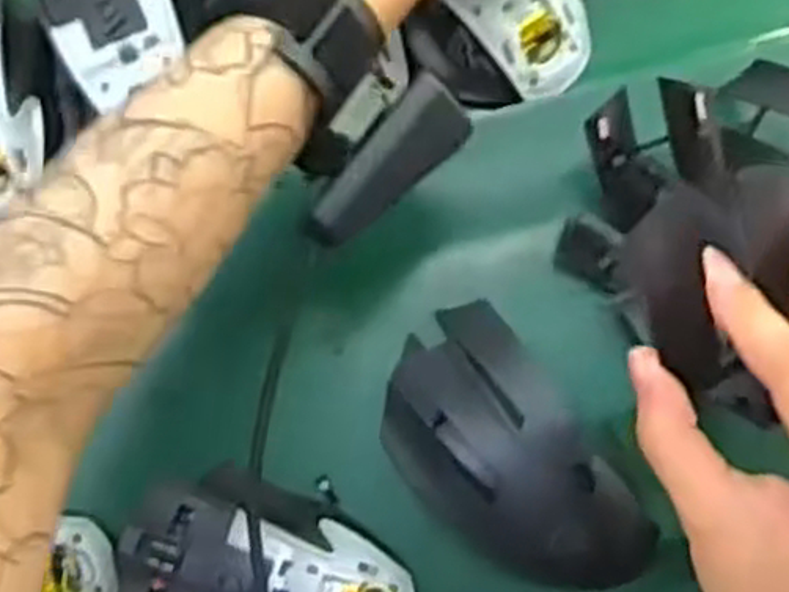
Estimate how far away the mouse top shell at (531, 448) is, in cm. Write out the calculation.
Edge pixels: (408, 336), (596, 589)
Actual size: about 12.6 cm
Apparent size = sqrt((596 - 408)^2 + (589 - 336)^2) = 315 px
Focal length: about 1130 px
Depth = focal length * actual size / apparent size = 1130 * 12.6 / 315 = 45.2 cm
